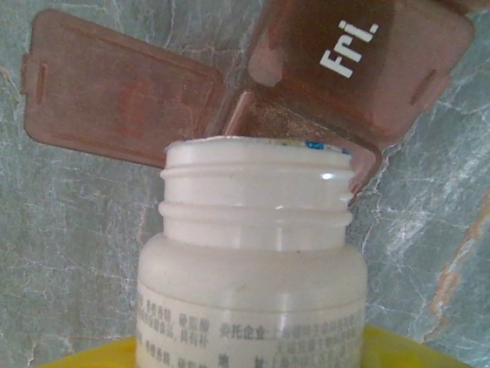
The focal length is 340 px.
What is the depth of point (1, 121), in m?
0.121
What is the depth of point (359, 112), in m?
0.075
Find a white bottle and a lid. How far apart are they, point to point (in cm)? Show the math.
White bottle: pixel (252, 282), depth: about 5.7 cm
Lid: pixel (111, 95), depth: about 7.4 cm
Gap across the image: about 4.7 cm
Depth gap = 7.4 - 5.7 = 1.7 cm
Distance = sqrt(gap across the image^2 + depth gap^2) = sqrt(4.7^2 + 1.7^2) = 5.0 cm
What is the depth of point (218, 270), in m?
0.059
